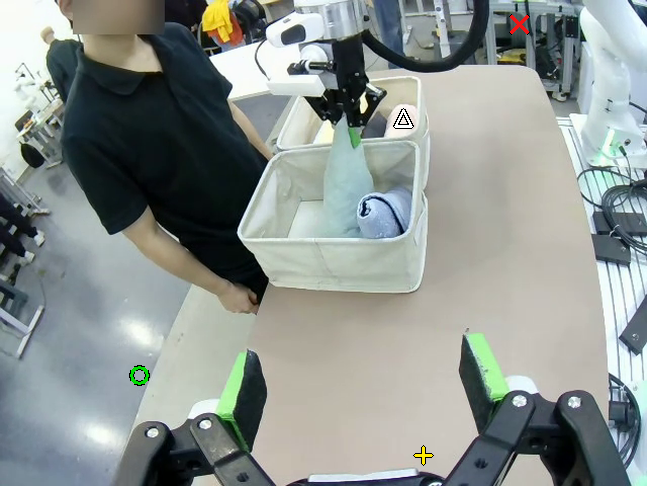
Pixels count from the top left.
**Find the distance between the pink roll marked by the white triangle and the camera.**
741 mm.

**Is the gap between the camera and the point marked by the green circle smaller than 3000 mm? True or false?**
True.

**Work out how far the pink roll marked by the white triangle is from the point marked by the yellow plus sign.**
638 mm.

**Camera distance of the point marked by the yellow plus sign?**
431 mm.

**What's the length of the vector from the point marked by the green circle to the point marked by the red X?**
3325 mm.

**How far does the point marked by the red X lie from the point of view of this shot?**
2029 mm.

